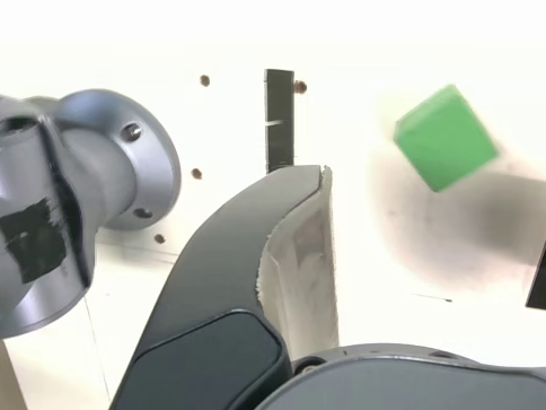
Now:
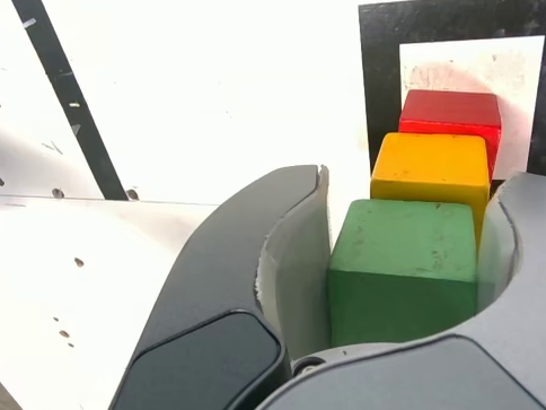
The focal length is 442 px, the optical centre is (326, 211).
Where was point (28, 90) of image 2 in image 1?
[239, 172]
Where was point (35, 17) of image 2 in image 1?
[282, 120]
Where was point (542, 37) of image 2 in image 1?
out of view
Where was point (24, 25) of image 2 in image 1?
[267, 123]
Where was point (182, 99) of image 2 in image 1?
[390, 204]
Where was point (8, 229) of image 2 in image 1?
[142, 282]
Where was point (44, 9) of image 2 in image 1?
[293, 116]
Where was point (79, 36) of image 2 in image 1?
[316, 141]
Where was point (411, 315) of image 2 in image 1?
out of view
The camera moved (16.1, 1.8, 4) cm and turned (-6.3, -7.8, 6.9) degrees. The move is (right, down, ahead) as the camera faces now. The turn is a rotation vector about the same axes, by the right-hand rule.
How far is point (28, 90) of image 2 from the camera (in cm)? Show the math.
In image 1: (239, 172)
Lens distortion: small
With the camera's turn undone = (239, 172) rotated by (6.3, 7.8, -6.9) degrees = (292, 131)
Shift in x = 292 − 28 = 264 px
Pixels from centre = 292 − 326 = -34 px
Depth = (focal length × move right − pixels from centre × move ahead) ÷ shift = (442 × 16.1 − (-34) × 4) ÷ 264 = (7116.2 − (-136)) ÷ 264 = 7252.2 ÷ 264 = 27.5 cm
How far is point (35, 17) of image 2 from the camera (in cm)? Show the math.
In image 1: (282, 120)
Lens distortion: small
With the camera's turn undone = (282, 120) rotated by (6.3, 7.8, -6.9) degrees = (328, 71)
Shift in x = 328 − 35 = 293 px
Pixels from centre = 328 − 326 = 2 px
Depth = (focal length × move right − pixels from centre × move ahead) ÷ shift = (442 × 16.1 − 2 × 4) ÷ 293 = (7116.2 − 8) ÷ 293 = 7108.2 ÷ 293 = 24.3 cm
